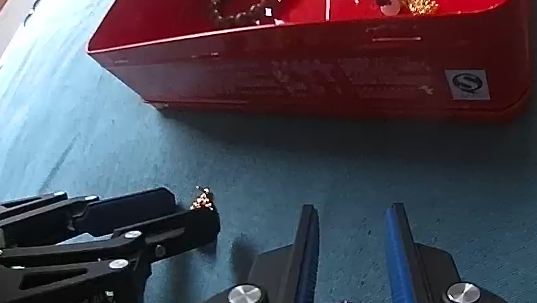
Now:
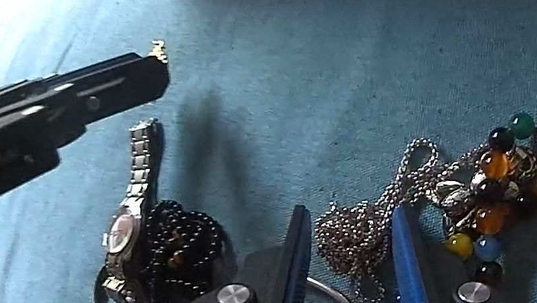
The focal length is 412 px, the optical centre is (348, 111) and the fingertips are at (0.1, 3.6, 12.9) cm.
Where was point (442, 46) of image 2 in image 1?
[370, 229]
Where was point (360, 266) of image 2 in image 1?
out of view
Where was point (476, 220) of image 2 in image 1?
out of view
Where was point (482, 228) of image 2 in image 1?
out of view
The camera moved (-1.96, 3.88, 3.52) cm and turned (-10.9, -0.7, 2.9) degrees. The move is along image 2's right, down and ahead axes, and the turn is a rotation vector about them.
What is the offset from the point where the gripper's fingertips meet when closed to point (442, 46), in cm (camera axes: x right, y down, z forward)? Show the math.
In image 1: (370, 229)
Lens distortion: small
With the camera's turn undone = (370, 229) rotated by (10.9, 0.7, -2.9) degrees = (378, 146)
Parallax in y = 146 - 46 = 100 px
Pixels from centre = 146 - 111 = 35 px
Depth = (focal length · move down - pixels from centre · move ahead) / parallax = (412 · 3.88 - 35 · 3.52) / 100 = (1598.56 - 123.2) / 100 = 1475.36 / 100 = 14.8 cm
Right of the camera = (x - centre x) · depth / focal length = (442 - 348) · 14.8 / 412 = 3.4 cm
Down from the camera = (y - centre y) · depth / focal length = (46 - 111) · 14.8 / 412 = -2.3 cm
Offset = (right, down, depth) - fingertips = (3.4, -2.3, 14.8) - (0.1, 3.6, 12.9) = (3.3, -5.9, 1.9) cm
Would closing now pinch that exact spot? no
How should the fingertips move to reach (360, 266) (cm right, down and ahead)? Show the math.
In image 1: out of view, so can't triangulate
Depth ≈ 12.5 cm
Right of the camera ≈ 0.4 cm
Down from the camera ≈ 4.9 cm
Offset = (right, down, depth) - fingertips = (0.4, 4.9, 12.5) - (0.1, 3.6, 12.9) = (0.3, 1.3, -0.4) cm
Would closing now pinch that exact spot? maybe
